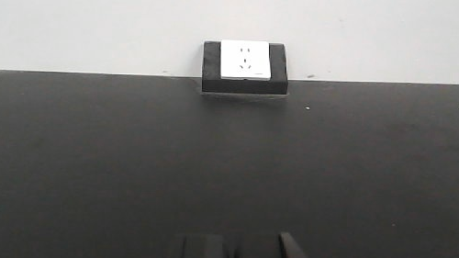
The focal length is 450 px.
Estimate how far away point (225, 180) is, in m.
0.51
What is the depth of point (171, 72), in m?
0.86
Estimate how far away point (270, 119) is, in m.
0.68
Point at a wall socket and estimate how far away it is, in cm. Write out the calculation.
Location: (244, 59)
Opposite edges: (220, 59), (269, 59)
Size in the image = 269 − 220 = 49 px
Physical size ≈ 8.6 cm
Depth = focal length × physical size ÷ size in the image = 450 × 8.6 ÷ 49 = 79.0 cm
